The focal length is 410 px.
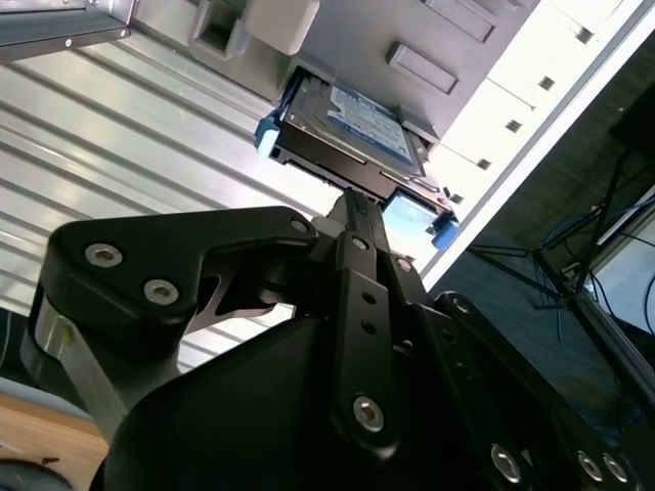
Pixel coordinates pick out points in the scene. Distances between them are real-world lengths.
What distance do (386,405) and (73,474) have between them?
3.702 ft

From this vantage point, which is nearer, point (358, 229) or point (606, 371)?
point (358, 229)

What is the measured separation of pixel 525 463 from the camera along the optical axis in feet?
0.228

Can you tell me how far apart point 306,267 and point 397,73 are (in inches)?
9.85

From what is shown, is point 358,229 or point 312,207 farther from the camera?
point 312,207

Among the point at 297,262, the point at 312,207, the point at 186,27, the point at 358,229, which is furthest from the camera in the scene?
the point at 312,207

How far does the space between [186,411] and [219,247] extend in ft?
0.140

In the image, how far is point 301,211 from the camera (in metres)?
0.396

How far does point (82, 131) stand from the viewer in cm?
36.1

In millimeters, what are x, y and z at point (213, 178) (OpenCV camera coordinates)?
(-106, -60, 381)

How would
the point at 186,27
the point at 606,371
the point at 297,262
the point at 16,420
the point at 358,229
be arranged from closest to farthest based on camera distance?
the point at 297,262
the point at 358,229
the point at 186,27
the point at 16,420
the point at 606,371

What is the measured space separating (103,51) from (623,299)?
150.9 centimetres

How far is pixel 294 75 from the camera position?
28.7cm

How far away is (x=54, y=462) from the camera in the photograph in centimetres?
88.1

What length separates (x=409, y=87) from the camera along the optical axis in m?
0.320

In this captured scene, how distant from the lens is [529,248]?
1.338m

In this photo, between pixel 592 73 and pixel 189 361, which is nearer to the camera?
pixel 592 73

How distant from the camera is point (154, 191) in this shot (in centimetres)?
39.0

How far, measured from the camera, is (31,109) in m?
0.353

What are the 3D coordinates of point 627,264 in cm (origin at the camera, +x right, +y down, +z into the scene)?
(91.3, 6.7, 121.3)

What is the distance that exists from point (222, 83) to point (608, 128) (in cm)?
119.7

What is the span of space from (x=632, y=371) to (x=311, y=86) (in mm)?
1060

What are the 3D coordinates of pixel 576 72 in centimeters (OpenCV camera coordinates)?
(19.9, -13.5, 31.9)
